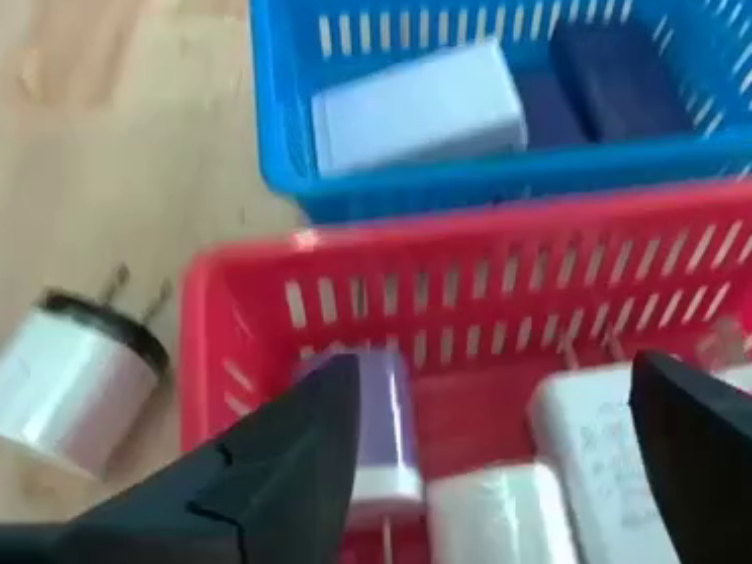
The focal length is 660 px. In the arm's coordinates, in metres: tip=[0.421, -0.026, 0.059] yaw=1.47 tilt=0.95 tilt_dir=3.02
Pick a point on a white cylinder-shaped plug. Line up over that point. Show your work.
White cylinder-shaped plug: at (498, 528)
Spot straight below the gripper: (490, 463)
Gap right in the image ≈ 0.000 m
Gap up in the image ≈ -0.014 m
Image right, in the arm's axes = (cos(yaw), sin(yaw)) = (cos(1.47), sin(1.47)) = (0.101, 0.995)
Image up, in the arm's axes = (-sin(yaw), cos(yaw)) = (-0.995, 0.101)
Move = gap right × image right + gap up × image up = 0.000 × (0.101, 0.995) + (-0.014) × (-0.995, 0.101) = (0.014, -0.001) m
New position = tip + move = (0.421, -0.026) + (0.014, -0.001) = (0.435, -0.027) m
Length of the move = √(0.014² + (-0.001)²) = 0.014 m
Lined up before moving (within 0.02 m)? 0.014 < 0.02, so yes
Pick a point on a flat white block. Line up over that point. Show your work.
Flat white block: at (615, 447)
Spot straight below the gripper: (490, 463)
Gap right in the image ≈ 0.030 m
Gap up in the image ≈ 0.006 m
Image right, in the arm's axes = (cos(yaw), sin(yaw)) = (cos(1.47), sin(1.47)) = (0.101, 0.995)
Image up, in the arm's axes = (-sin(yaw), cos(yaw)) = (-0.995, 0.101)
Move = gap right × image right + gap up × image up = 0.030 × (0.101, 0.995) + 0.006 × (-0.995, 0.101) = (-0.003, 0.030) m
New position = tip + move = (0.421, -0.026) + (-0.003, 0.030) = (0.418, 0.004) m
Length of the move = √((-0.003)² + 0.030²) = 0.030 m
Lined up before moving (within 0.02 m)? 0.030 ≥ 0.02, so no
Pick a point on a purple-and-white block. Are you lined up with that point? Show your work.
Purple-and-white block: at (377, 431)
Spot straight below the gripper: (490, 463)
Gap right in the image ≈ -0.025 m
Gap up in the image ≈ 0.006 m
Image right, in the arm's axes = (cos(yaw), sin(yaw)) = (cos(1.47), sin(1.47)) = (0.101, 0.995)
Image up, in the arm's axes = (-sin(yaw), cos(yaw)) = (-0.995, 0.101)
Move = gap right × image right + gap up × image up = -0.025 × (0.101, 0.995) + 0.006 × (-0.995, 0.101) = (-0.008, -0.024) m
New position = tip + move = (0.421, -0.026) + (-0.008, -0.024) = (0.413, -0.050) m
Length of the move = √((-0.008)² + (-0.024)²) = 0.025 m
Lined up (within 0.02 m)? 0.025 ≥ 0.02, so no
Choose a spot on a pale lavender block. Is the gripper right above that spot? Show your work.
Pale lavender block: at (417, 108)
Spot straight below the gripper: (490, 463)
Gap right in the image ≈ -0.019 m
Gap up in the image ≈ 0.105 m
Image right, in the arm's axes = (cos(yaw), sin(yaw)) = (cos(1.47), sin(1.47)) = (0.101, 0.995)
Image up, in the arm's axes = (-sin(yaw), cos(yaw)) = (-0.995, 0.101)
Move = gap right × image right + gap up × image up = -0.019 × (0.101, 0.995) + 0.105 × (-0.995, 0.101) = (-0.106, -0.008) m
New position = tip + move = (0.421, -0.026) + (-0.106, -0.008) = (0.315, -0.034) m
Length of the move = √((-0.106)² + (-0.008)²) = 0.106 m
Lined up (within 0.02 m)? 0.106 ≥ 0.02, so no
